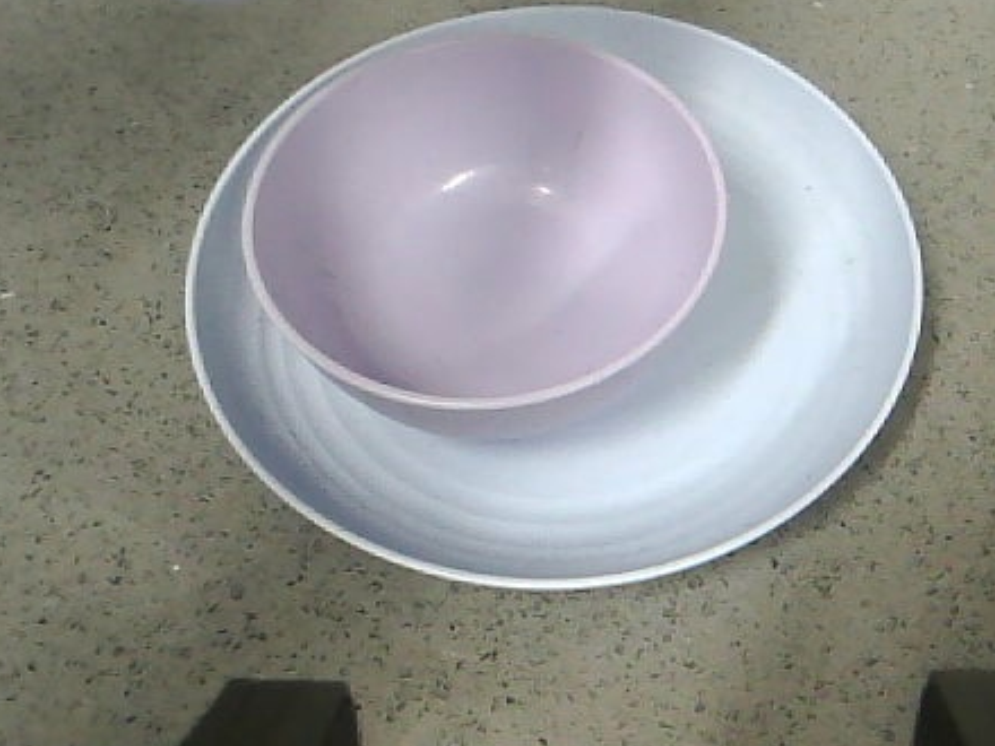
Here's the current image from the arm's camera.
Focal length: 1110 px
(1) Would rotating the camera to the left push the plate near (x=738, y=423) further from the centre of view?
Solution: Yes
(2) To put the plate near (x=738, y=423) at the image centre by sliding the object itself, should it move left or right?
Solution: Left
